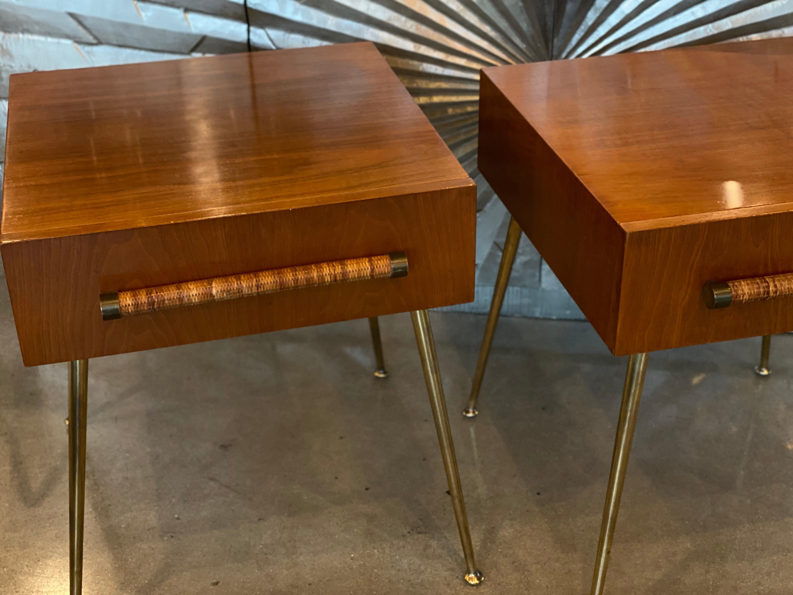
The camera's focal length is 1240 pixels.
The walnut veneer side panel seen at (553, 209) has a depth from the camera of 1.42 m.
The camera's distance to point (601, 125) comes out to 1.45 m.
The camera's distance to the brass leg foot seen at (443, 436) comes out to 1.53 m.
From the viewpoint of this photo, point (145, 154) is 1.41 m away.
